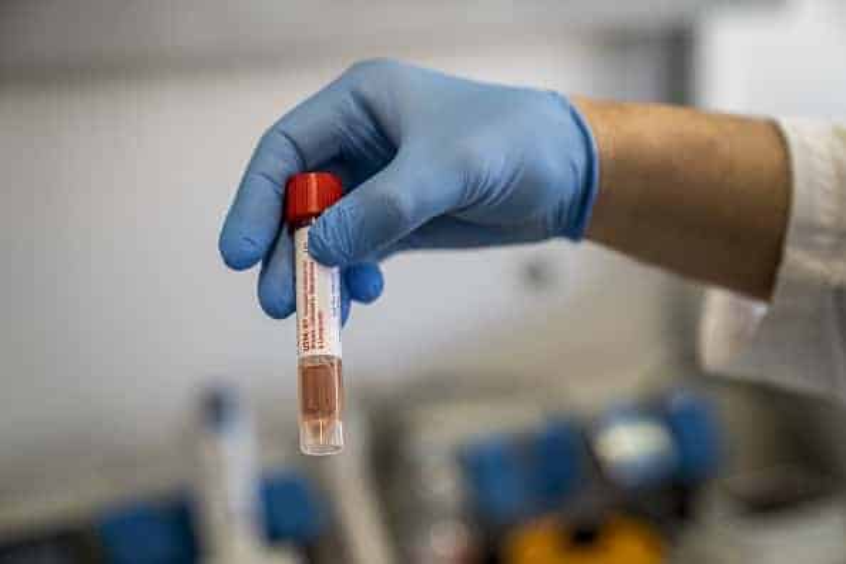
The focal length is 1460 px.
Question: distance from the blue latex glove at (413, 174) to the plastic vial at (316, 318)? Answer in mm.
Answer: 63 mm

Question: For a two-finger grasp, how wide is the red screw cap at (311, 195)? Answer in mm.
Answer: 16 mm

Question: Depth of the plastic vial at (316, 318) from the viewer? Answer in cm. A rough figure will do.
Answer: 50 cm

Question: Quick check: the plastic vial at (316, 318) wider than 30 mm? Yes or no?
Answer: No

